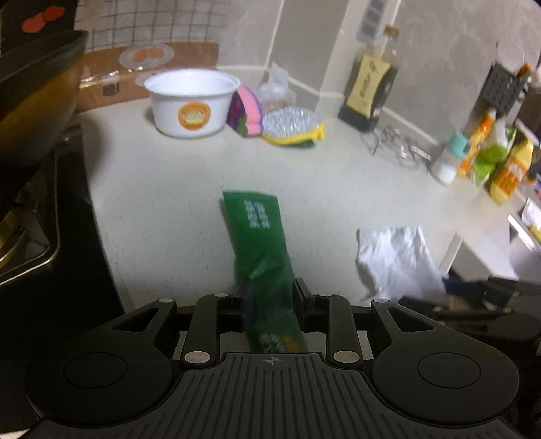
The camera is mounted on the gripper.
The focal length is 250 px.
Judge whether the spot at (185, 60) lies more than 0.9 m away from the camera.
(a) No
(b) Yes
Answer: (a)
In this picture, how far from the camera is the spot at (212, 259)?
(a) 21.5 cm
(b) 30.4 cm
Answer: (a)
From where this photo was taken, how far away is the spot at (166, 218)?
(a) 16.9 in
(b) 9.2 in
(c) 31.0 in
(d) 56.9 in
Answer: (b)
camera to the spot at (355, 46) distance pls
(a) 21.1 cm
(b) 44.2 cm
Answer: (b)
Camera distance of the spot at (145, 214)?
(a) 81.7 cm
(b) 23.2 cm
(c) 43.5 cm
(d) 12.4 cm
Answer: (b)
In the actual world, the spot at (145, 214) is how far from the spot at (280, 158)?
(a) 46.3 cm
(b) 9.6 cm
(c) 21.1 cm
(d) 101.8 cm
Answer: (c)
